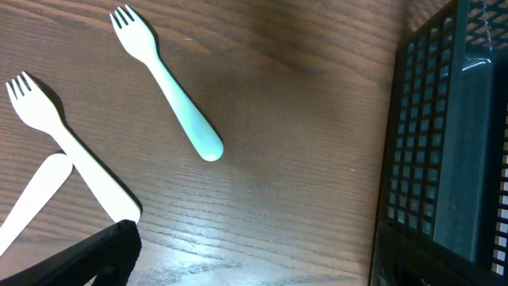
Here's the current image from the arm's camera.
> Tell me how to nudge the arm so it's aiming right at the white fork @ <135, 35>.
10.3 centimeters to the left, then 5.9 centimeters up
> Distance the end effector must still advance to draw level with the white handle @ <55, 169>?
11.3 centimeters
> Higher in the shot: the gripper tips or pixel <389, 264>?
the gripper tips
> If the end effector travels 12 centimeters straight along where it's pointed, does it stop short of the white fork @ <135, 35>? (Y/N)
Y
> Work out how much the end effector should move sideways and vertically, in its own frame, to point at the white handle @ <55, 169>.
16.9 centimeters to the left, then 4.3 centimeters down
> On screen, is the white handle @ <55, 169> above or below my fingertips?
above
